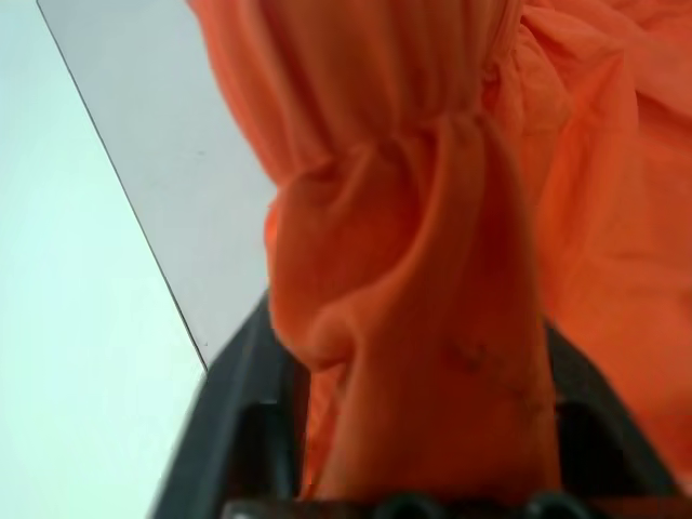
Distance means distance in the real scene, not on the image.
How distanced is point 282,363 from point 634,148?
171mm

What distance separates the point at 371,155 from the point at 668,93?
16.8cm

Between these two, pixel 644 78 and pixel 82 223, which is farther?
pixel 82 223

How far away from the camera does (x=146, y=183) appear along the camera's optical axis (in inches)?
12.65

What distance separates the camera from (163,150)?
12.46 inches

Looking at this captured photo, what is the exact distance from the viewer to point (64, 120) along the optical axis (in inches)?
14.90

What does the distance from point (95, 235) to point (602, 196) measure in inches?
13.85

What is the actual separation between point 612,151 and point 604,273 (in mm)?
48

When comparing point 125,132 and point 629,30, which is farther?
point 125,132

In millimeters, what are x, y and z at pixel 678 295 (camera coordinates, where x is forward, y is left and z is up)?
(157, -126, -15)

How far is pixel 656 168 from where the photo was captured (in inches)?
6.54

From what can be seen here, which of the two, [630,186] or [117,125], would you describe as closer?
[630,186]

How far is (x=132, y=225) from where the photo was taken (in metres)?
0.322

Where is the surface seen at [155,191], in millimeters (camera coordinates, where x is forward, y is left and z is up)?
(316, 142, 48)

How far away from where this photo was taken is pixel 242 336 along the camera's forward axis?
71mm

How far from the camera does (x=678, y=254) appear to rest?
0.528 ft

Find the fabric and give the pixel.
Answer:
[411, 282]

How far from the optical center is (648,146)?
0.547 feet
